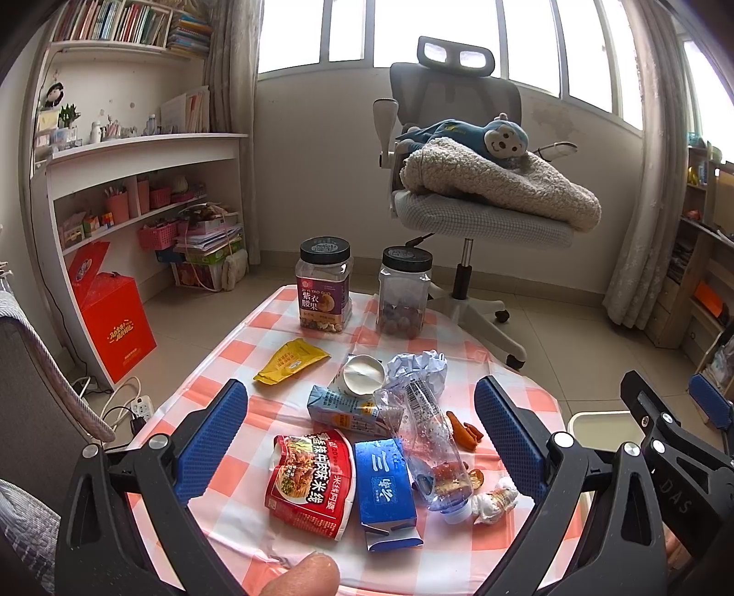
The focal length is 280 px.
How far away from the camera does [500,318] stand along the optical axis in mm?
1091

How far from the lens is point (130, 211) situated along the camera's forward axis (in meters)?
0.857

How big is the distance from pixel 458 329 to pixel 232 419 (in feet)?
1.802

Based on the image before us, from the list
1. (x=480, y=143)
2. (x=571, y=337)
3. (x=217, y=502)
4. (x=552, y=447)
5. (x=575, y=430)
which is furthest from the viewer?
(x=571, y=337)

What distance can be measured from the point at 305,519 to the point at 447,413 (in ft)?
0.793

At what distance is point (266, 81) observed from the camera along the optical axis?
1070 mm

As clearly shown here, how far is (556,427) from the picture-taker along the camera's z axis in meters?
0.335

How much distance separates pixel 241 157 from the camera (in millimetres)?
1184

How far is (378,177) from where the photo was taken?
124.0cm

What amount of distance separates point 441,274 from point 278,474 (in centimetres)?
130.3

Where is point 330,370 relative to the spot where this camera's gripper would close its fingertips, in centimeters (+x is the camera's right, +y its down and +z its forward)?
(-5.0, 7.6, 33.1)

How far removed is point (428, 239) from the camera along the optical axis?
1.334 m

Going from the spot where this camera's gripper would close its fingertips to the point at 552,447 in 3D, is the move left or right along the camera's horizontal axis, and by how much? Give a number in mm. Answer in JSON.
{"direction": "right", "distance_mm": 57}

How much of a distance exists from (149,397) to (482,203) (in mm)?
1047

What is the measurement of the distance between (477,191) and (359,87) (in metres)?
0.954

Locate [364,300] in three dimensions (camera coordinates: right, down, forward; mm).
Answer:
(7, -7, 671)

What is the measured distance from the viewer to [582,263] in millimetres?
1180

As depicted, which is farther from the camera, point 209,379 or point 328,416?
point 209,379

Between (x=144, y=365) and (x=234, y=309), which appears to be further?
(x=234, y=309)

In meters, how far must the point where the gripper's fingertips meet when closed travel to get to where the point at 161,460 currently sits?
0.094

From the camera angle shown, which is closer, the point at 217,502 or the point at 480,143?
the point at 217,502

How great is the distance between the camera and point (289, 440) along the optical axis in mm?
281

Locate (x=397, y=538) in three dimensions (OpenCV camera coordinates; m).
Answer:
(0.037, 0.238, 0.212)

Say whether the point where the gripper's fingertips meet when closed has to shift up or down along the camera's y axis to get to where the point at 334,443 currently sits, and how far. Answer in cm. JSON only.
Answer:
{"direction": "down", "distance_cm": 13.0}

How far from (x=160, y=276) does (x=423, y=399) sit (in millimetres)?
1532

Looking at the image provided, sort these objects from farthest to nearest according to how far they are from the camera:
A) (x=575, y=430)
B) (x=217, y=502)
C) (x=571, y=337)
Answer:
1. (x=571, y=337)
2. (x=575, y=430)
3. (x=217, y=502)

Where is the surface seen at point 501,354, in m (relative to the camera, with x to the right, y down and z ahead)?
(0.490, 0.177, 0.895)
